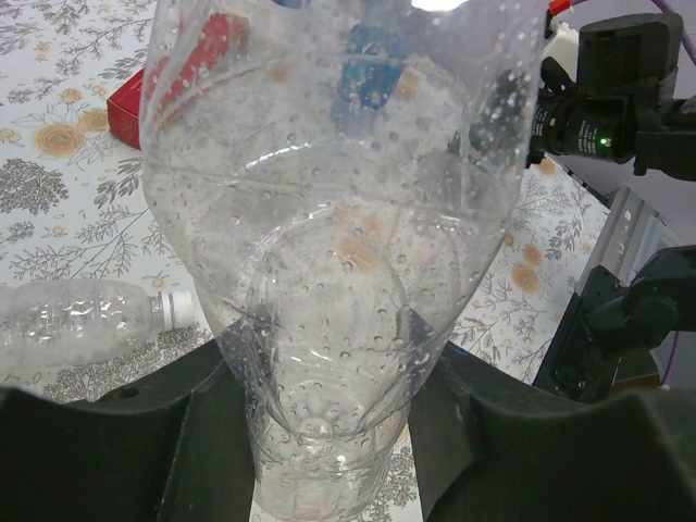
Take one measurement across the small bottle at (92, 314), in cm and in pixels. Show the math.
Real size ≈ 6.0 cm
Endpoints: (88, 279), (99, 360)
Apparent size = √((99 - 88)² + (360 - 279)²) = 82 px
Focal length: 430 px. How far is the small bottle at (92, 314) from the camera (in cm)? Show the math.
Distance = focal length · real size / apparent size = 430 · 6.0 / 82 = 31.5 cm
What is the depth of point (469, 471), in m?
0.07
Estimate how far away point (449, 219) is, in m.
0.08
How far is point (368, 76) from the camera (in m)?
0.08
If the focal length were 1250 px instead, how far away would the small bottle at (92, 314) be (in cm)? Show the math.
Distance = focal length · real size / apparent size = 1250 · 6.0 / 82 = 91.5 cm
